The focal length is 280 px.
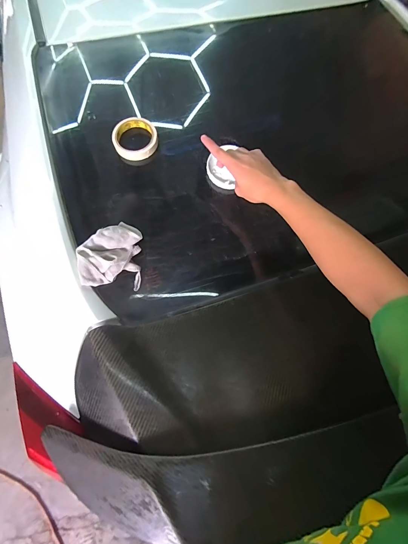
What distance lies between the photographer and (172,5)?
6.054 ft

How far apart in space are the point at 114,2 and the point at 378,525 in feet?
8.416

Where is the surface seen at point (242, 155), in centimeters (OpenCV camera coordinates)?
(7.0, -21.0, 50.6)

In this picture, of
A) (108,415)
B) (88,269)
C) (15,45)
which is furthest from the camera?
(15,45)

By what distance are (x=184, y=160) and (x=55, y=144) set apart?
0.960ft

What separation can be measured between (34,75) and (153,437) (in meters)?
0.834

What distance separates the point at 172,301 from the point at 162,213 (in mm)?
180

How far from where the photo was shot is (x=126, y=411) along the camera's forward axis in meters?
0.450

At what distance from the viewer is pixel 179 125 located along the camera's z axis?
4.781ft

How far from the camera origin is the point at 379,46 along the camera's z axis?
1051mm

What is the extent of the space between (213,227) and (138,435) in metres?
0.391

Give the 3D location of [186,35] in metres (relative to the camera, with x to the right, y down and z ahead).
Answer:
(-0.097, -1.313, 1.548)

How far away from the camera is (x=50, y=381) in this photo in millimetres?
562

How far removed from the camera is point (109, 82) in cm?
120.9

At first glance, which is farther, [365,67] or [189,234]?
[365,67]

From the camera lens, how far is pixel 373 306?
0.359 meters

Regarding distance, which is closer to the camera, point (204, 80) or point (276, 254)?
point (276, 254)

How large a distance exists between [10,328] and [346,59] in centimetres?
159.7

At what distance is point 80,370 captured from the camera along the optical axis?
489 millimetres

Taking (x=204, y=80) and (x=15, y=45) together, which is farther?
(x=204, y=80)

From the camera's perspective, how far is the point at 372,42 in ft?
3.494

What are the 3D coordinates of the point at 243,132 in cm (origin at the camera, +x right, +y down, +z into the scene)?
(16.2, -57.1, 114.5)

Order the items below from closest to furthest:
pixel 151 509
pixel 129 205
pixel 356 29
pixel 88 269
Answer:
pixel 151 509 → pixel 88 269 → pixel 129 205 → pixel 356 29
